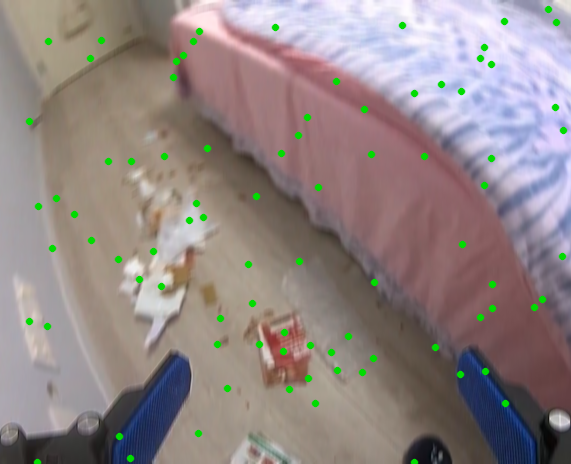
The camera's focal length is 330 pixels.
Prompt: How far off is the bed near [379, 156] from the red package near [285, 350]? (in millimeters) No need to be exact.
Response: 517

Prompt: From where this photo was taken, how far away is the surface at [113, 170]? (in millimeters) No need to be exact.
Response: 1239

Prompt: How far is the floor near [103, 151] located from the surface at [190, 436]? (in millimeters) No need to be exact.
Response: 1263

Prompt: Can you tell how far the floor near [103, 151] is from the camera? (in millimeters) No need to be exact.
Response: 1337

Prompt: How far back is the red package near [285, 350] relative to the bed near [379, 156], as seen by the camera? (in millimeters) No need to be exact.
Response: 231

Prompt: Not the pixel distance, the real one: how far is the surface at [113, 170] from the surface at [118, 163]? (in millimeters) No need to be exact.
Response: 39

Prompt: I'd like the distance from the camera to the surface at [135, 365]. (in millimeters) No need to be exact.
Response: 798

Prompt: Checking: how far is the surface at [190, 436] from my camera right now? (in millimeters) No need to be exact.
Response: 684

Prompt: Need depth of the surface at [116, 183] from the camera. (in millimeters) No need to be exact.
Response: 1196

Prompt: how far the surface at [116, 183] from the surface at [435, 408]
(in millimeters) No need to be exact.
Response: 1339

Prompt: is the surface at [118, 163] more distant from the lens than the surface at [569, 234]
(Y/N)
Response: Y

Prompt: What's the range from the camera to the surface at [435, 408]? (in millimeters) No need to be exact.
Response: 660

